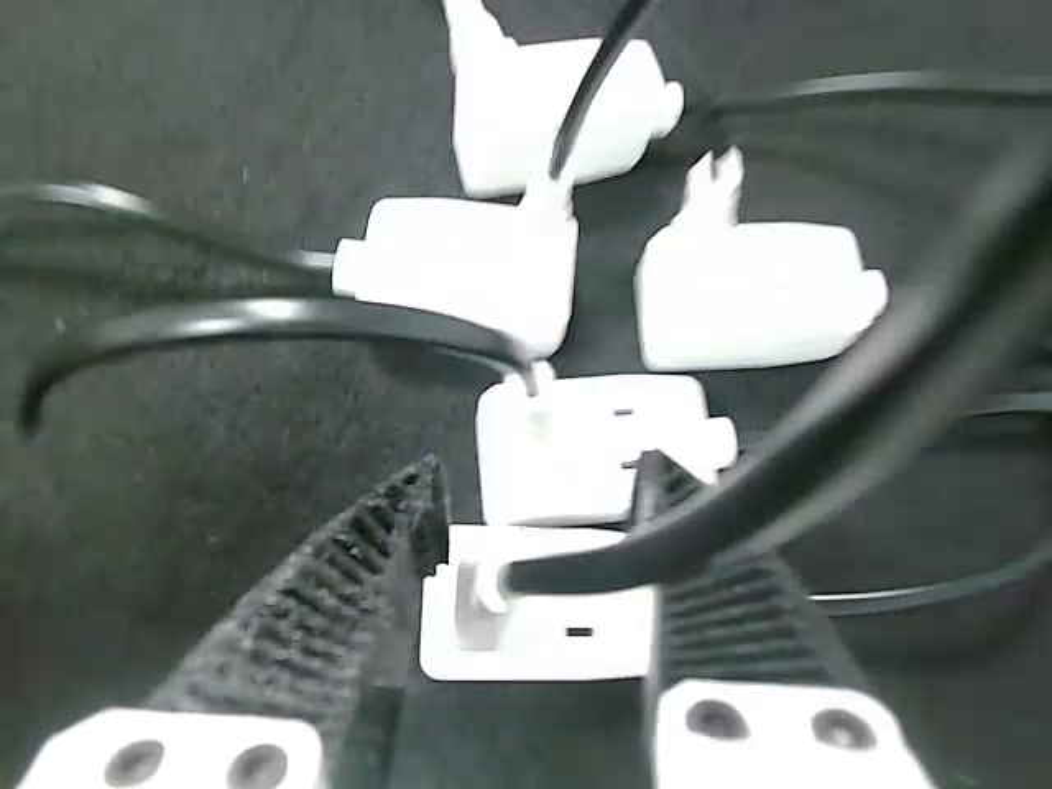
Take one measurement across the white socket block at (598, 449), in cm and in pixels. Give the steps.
Physical size ≈ 5.8 cm
Opposite edges: (479, 453), (737, 445)
Size in the image = √((737 − 479)² + (453 − 445)²) = 258 px
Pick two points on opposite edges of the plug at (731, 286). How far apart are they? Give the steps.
Physical size ≈ 5.0 cm
Opposite edges: (657, 233), (828, 356)
Size in the image = √((828 − 657)² + (356 − 233)²) = 211 px
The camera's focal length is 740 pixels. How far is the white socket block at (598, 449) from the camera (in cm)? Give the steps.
Depth = focal length × physical size ÷ size in the image = 740 × 5.8 ÷ 258 = 16.6 cm
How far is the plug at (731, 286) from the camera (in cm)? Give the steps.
Depth = focal length × physical size ÷ size in the image = 740 × 5.0 ÷ 211 = 17.5 cm
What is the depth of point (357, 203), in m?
0.197
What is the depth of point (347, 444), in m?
0.175
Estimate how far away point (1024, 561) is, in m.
0.172
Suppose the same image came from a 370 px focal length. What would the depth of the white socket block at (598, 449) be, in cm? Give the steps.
Depth = focal length × physical size ÷ size in the image = 370 × 5.8 ÷ 258 = 8.3 cm
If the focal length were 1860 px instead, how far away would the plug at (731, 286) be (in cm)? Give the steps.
Depth = focal length × physical size ÷ size in the image = 1860 × 5.0 ÷ 211 = 44.1 cm
